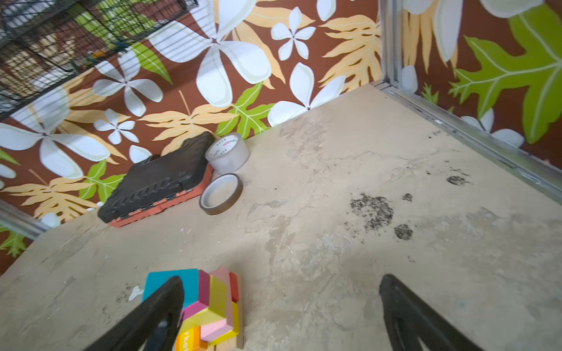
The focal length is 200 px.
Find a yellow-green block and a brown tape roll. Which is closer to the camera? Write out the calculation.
Yellow-green block: pixel (235, 332), depth ≈ 20.4 cm
Brown tape roll: pixel (227, 179), depth ≈ 43.1 cm
Comparison: 20.4 < 43.1
Closer to the camera: yellow-green block
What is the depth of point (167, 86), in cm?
48.3
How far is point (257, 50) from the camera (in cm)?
46.2
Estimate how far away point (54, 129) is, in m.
0.508
